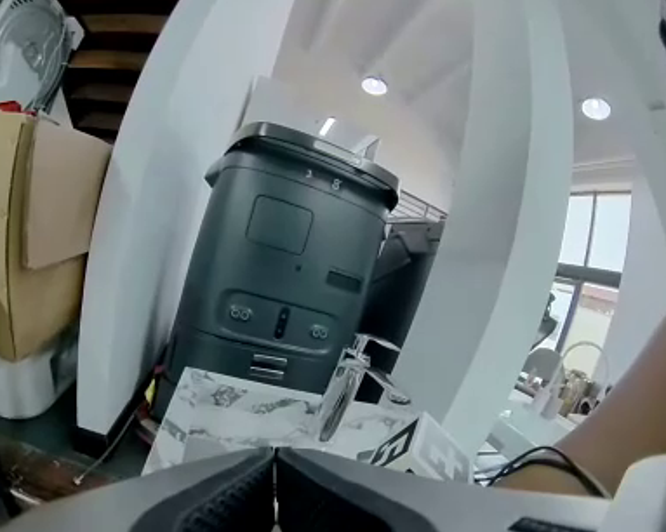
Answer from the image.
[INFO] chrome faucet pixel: (346, 392)
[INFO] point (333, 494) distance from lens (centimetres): 6
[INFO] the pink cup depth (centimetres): Pink cup not found
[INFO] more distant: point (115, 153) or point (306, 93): point (306, 93)
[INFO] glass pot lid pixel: No glass pot lid in this image
